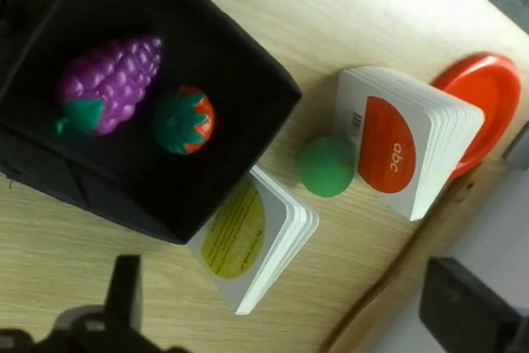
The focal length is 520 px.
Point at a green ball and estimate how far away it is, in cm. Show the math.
Pixel: (326, 169)
Opposite edges: (323, 137), (328, 196)
Apparent span = sqrt((328 - 323)^2 + (196 - 137)^2) = 59 px
Real span: about 5.1 cm
Distance from the camera = focal length * real span / apparent span = 520 * 5.1 / 59 = 44.9 cm
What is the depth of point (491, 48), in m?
0.49
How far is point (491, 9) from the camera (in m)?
0.46
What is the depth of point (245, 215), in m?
0.39
